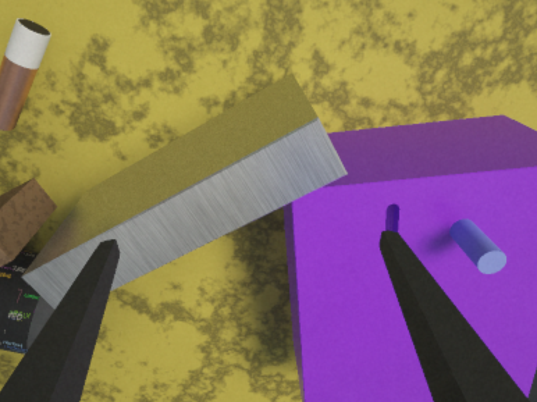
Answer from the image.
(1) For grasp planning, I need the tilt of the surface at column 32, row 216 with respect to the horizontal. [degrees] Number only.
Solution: 90
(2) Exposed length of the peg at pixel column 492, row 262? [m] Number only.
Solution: 0.027
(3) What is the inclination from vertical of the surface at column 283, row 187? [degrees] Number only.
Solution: 90
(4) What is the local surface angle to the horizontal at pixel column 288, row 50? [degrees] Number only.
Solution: 0
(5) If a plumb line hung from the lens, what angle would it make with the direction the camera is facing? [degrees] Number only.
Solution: 29
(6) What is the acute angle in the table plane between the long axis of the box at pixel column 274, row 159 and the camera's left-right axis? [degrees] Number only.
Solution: 28
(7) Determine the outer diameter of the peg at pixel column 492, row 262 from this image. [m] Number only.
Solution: 0.013
